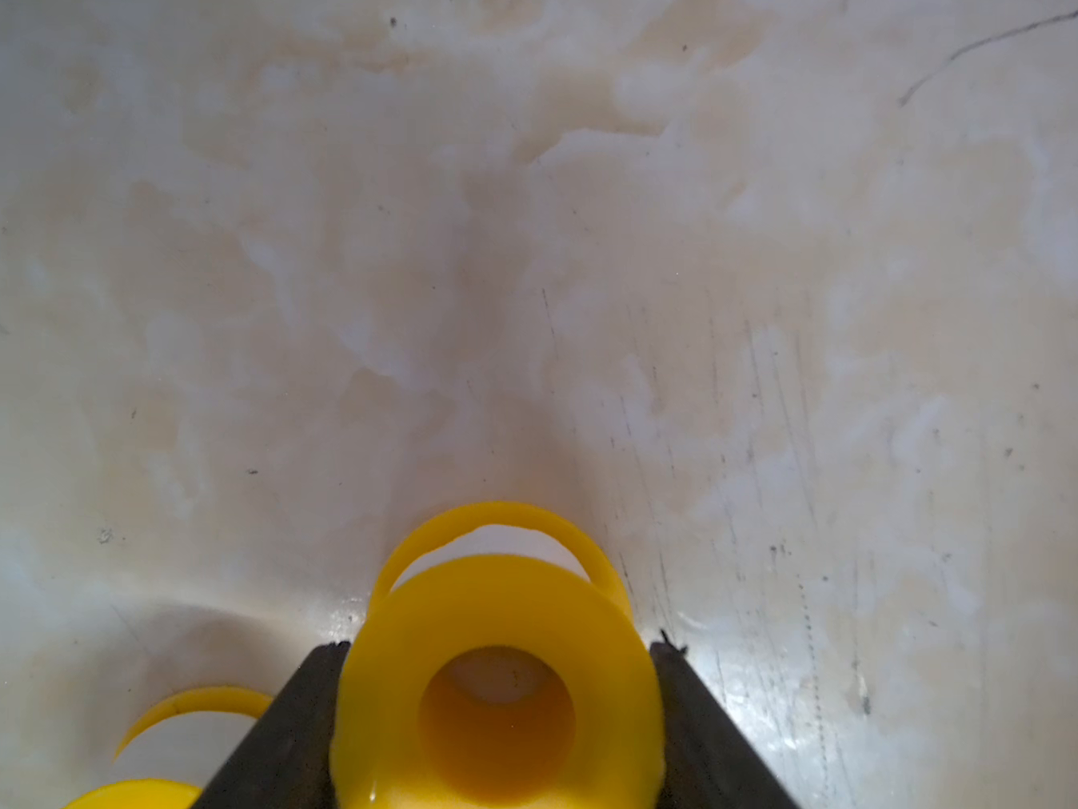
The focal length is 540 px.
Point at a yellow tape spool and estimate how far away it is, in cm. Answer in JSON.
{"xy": [520, 782], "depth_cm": 8.1}
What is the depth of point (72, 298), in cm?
10.8
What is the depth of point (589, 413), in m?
0.106
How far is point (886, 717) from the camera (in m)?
0.111
